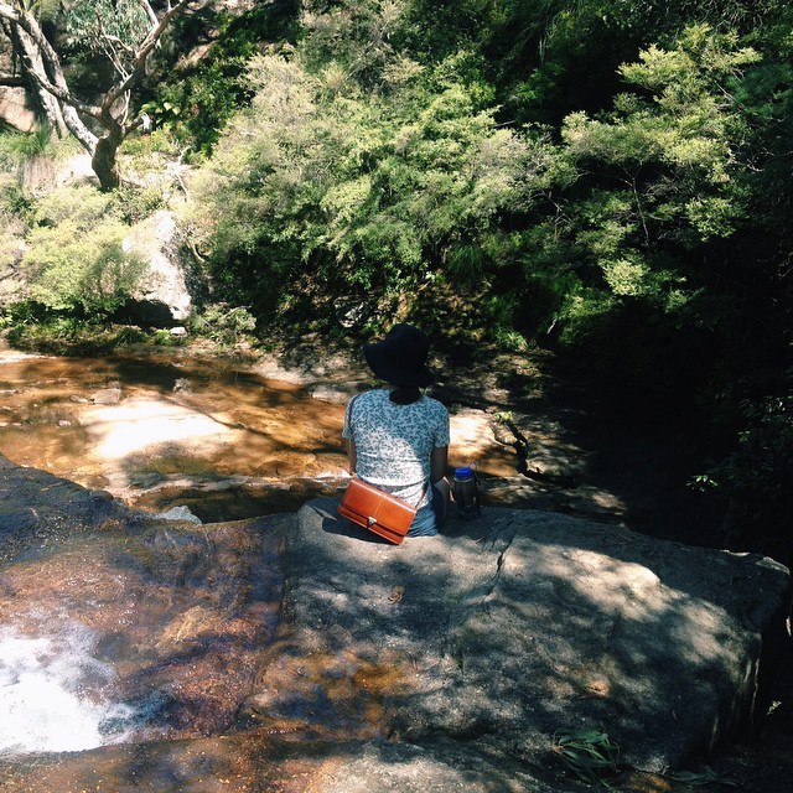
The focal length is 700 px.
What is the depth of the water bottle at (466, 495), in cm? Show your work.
Opposite edges: (462, 466), (468, 517)
Real span ≈ 33.5 cm
Span in pixels = √((468 − 462)² + (517 − 466)²) = 51 px
Distance from the camera = focal length × real span ÷ span in pixels = 700 × 33.5 ÷ 51 = 459.8 cm
